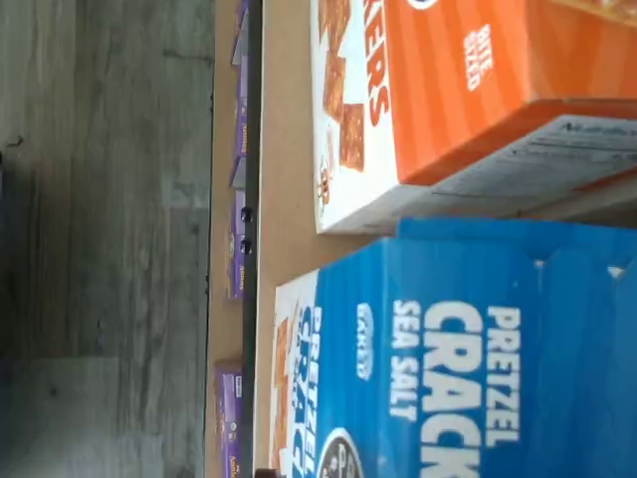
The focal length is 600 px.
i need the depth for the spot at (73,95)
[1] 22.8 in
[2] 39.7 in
2
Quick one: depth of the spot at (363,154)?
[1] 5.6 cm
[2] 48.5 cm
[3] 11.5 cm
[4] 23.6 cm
4
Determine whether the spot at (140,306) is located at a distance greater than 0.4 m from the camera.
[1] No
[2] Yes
2
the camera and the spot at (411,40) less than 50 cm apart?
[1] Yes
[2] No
1
